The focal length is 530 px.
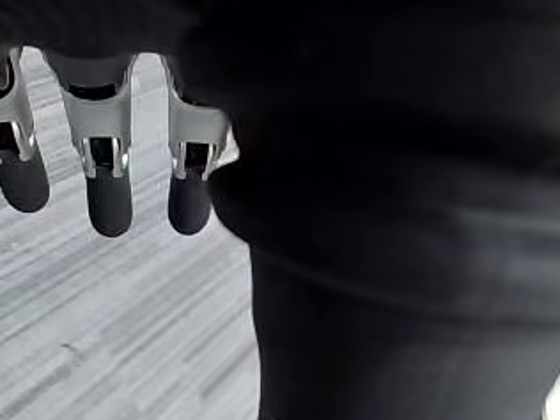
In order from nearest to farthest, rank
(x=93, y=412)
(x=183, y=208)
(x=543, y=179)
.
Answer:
(x=543, y=179)
(x=183, y=208)
(x=93, y=412)

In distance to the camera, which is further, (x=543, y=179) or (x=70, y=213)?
(x=70, y=213)

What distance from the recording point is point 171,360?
770 mm

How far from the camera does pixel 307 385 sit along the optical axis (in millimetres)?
70

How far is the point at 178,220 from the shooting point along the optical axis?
179 mm

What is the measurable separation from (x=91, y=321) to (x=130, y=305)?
0.219 ft

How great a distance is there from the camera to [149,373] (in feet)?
2.42

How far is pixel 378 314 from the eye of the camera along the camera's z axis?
0.06m

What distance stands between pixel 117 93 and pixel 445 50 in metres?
0.11

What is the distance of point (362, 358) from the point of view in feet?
0.21

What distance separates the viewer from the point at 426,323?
0.06 m

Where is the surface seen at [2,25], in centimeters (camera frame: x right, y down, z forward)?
(-4.1, -2.7, 8.0)

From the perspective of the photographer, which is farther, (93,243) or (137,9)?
(93,243)

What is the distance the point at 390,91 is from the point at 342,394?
0.120 ft

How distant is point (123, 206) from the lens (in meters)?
0.19

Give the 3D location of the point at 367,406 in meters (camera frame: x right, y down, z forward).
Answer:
(0.011, 0.025, 0.066)

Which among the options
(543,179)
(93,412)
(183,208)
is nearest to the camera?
(543,179)

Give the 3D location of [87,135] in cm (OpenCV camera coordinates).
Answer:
(-5.6, -2.1, 15.4)

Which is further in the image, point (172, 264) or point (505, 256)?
point (172, 264)

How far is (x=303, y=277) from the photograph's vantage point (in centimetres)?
6.5

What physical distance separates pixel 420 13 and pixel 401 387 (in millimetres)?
40

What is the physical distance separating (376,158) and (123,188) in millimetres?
137

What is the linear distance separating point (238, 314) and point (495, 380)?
855 mm
